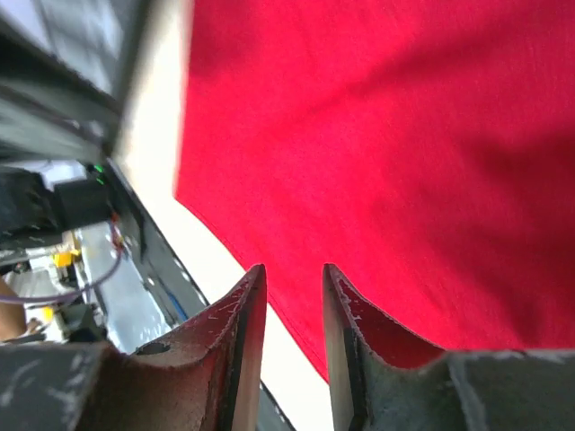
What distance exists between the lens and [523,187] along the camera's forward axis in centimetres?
11.0

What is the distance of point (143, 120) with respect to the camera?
358 millimetres

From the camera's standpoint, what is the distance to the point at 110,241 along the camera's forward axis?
593 mm

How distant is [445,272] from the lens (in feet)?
0.463

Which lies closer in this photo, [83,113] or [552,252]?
[552,252]

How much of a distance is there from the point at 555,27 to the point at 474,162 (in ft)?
0.136

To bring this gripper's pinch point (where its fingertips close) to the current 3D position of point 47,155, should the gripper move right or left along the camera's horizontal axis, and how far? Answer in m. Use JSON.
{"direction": "left", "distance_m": 0.109}

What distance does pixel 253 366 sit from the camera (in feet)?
0.338

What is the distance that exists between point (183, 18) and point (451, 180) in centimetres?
20.4

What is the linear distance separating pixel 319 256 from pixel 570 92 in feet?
0.427

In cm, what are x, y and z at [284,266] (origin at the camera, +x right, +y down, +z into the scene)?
(-0.2, 3.0, 22.9)

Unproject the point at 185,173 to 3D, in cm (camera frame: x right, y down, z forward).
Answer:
(-7.5, -3.1, 29.0)

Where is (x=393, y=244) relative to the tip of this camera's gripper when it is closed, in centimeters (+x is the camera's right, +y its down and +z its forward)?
(4.1, -0.9, 1.0)

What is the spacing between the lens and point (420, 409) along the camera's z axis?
4.0cm

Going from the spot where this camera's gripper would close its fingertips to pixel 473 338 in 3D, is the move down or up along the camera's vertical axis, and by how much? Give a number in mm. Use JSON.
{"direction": "down", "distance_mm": 24}

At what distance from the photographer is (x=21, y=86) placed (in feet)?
0.591

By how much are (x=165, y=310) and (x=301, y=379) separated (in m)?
0.249

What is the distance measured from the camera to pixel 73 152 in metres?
0.173

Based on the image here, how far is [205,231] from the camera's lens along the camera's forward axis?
316mm

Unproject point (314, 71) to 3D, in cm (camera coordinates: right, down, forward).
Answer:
(1.2, -6.2, 16.7)

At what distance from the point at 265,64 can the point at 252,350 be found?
0.466 feet

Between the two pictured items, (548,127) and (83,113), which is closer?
(548,127)

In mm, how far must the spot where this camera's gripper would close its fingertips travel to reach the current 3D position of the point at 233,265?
151

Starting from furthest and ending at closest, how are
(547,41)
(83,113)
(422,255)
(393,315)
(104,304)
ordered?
(104,304) → (83,113) → (393,315) → (422,255) → (547,41)

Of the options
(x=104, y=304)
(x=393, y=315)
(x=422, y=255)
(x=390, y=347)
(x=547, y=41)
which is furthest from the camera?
(x=104, y=304)

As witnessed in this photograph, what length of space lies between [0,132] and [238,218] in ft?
0.434

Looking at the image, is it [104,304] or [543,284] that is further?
[104,304]
